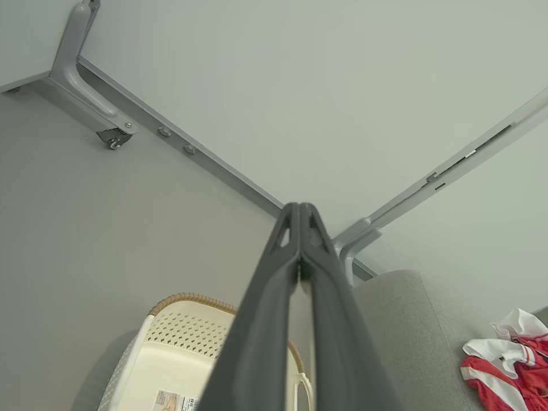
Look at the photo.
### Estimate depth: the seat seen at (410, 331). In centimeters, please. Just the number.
59.4

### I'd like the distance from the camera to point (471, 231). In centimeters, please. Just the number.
93.3

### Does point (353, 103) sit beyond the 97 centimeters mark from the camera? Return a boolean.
false

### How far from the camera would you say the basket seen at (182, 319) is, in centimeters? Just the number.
47.1

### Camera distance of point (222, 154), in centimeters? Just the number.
83.9

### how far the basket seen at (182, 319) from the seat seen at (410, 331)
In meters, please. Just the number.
0.469

